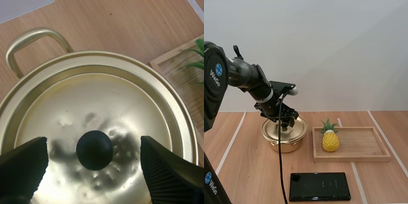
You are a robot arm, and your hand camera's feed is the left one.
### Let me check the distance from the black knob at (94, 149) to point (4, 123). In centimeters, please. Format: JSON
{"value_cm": 7.7}

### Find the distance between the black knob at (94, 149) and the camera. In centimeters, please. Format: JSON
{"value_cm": 12.5}

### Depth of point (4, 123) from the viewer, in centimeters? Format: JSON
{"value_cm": 13.8}

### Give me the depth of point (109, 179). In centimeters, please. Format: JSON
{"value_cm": 12.9}

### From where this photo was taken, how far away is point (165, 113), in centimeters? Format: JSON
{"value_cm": 14.5}

